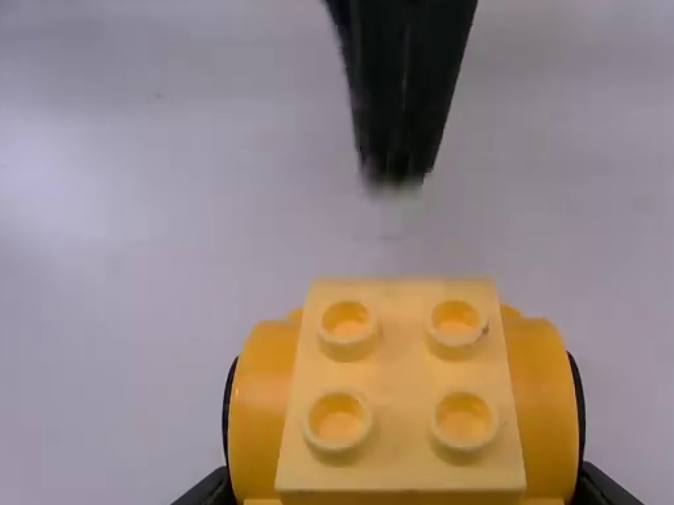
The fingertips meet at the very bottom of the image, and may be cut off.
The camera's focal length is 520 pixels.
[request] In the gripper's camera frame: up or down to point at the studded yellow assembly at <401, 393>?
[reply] up
